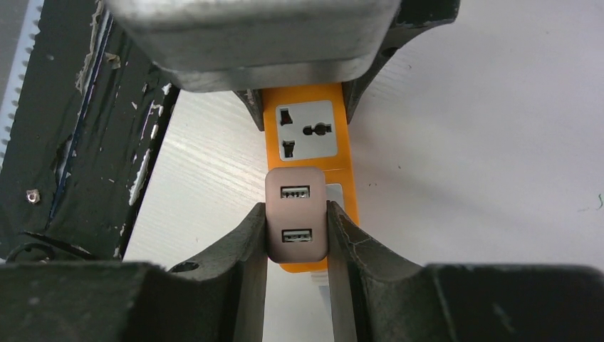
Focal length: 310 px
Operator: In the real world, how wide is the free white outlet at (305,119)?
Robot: Looks like 1.3 inches.
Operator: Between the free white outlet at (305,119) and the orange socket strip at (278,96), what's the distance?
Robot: Looks like 0.8 inches.
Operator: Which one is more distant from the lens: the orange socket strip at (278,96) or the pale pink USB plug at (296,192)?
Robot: The orange socket strip is deeper.
